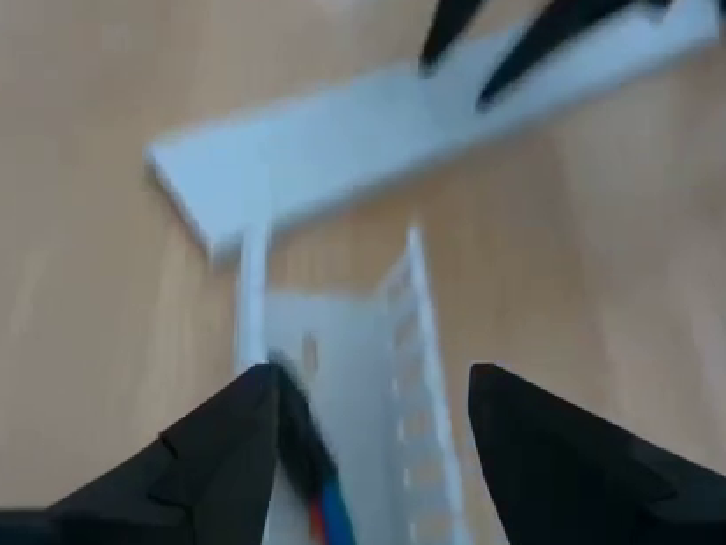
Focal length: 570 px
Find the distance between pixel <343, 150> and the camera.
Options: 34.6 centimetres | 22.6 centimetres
22.6 centimetres
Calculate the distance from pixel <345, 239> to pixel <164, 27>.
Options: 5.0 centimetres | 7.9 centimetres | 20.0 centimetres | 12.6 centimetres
12.6 centimetres
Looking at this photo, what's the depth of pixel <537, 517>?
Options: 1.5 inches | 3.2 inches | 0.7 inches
3.2 inches
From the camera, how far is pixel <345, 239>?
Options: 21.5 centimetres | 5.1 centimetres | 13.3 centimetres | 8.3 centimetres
21.5 centimetres
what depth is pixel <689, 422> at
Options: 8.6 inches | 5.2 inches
8.6 inches
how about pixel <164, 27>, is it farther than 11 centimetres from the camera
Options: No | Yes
Yes
